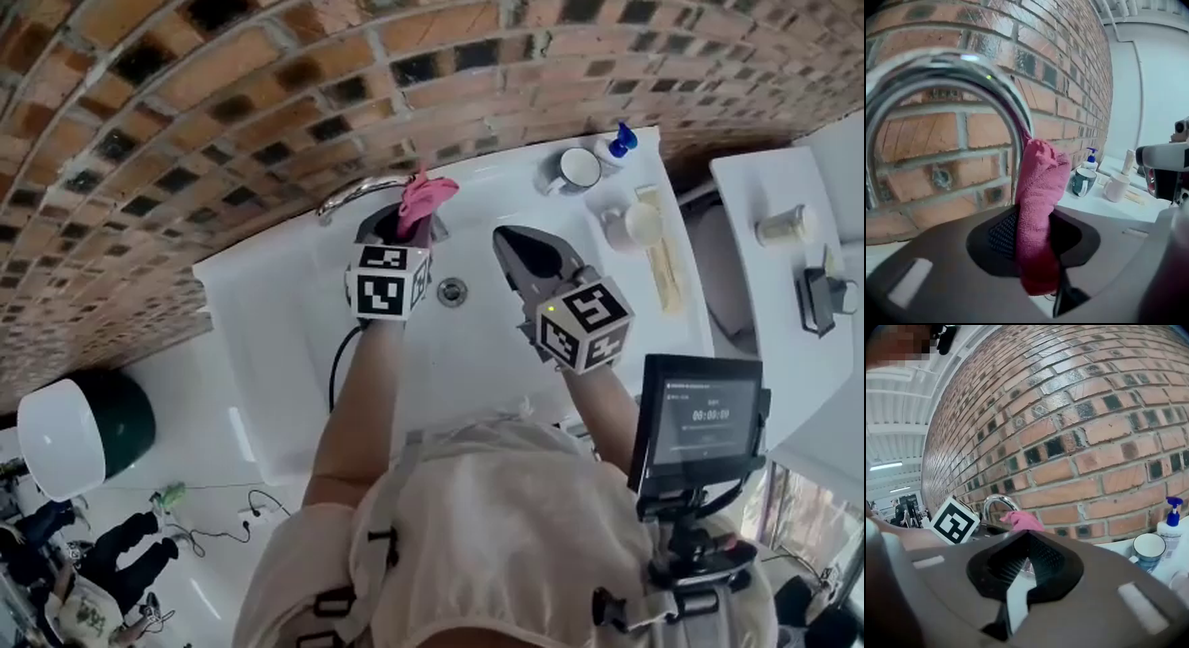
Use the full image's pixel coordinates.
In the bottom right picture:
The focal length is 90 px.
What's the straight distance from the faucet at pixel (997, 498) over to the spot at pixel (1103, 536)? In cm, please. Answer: 31.0cm
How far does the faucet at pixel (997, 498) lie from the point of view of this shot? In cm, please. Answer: 24.4cm
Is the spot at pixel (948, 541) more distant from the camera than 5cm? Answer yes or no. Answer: yes
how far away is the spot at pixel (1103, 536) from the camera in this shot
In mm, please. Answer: 204mm
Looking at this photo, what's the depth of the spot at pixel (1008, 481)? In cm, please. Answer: 32.7cm
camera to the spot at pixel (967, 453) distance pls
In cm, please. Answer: 42.8cm
